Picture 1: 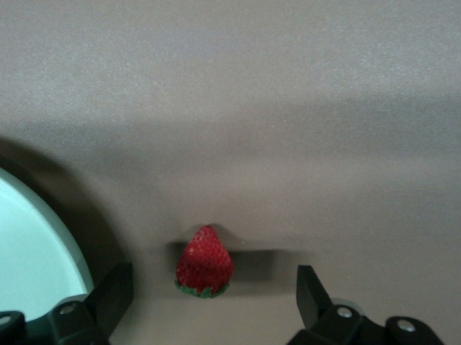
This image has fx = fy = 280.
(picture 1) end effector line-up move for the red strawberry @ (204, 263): 0.00 meters left, 0.02 meters up
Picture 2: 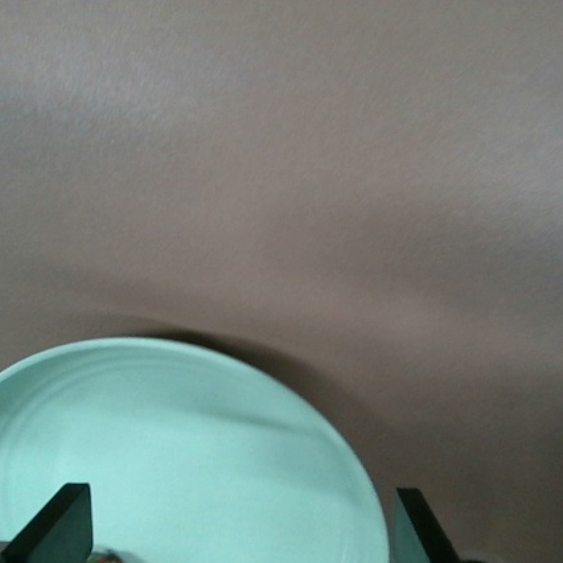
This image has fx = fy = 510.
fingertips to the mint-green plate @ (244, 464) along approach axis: 0.06 meters
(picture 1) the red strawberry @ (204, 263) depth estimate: 0.15 meters
